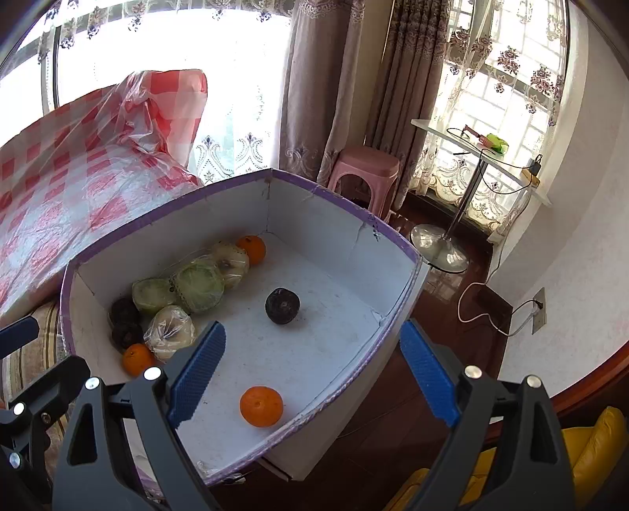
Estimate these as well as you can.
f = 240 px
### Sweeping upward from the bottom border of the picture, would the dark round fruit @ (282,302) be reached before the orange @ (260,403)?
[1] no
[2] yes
[1] no

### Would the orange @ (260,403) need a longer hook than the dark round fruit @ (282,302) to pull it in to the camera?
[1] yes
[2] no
[2] no

